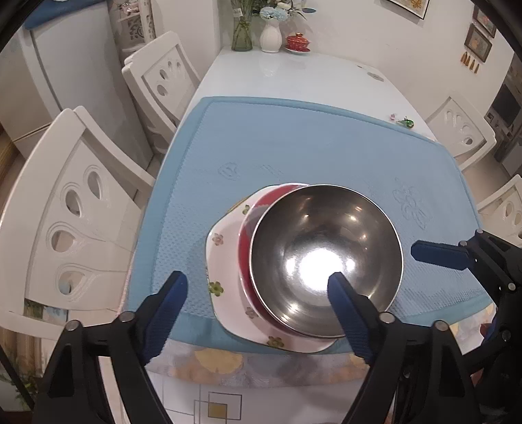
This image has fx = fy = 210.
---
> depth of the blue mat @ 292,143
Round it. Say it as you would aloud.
Thirty-three centimetres
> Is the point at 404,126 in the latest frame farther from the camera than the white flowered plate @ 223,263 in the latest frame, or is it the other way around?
The point at 404,126 in the latest frame
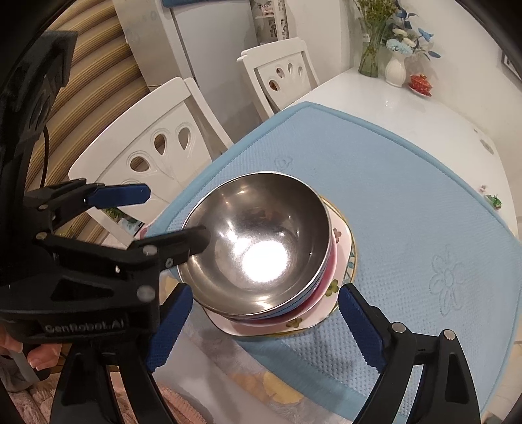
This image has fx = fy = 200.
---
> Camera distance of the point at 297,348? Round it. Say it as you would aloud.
Seventeen centimetres
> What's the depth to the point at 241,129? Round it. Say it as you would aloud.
Ninety-eight centimetres
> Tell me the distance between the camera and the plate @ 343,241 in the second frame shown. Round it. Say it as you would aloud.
Eighteen centimetres
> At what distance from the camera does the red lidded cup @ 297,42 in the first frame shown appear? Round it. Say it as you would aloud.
Fifty-eight centimetres
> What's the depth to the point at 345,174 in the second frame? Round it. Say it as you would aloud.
Twenty-seven centimetres
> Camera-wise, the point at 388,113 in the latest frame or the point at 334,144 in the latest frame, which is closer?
The point at 334,144 in the latest frame
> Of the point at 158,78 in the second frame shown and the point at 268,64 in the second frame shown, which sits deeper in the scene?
The point at 158,78 in the second frame shown
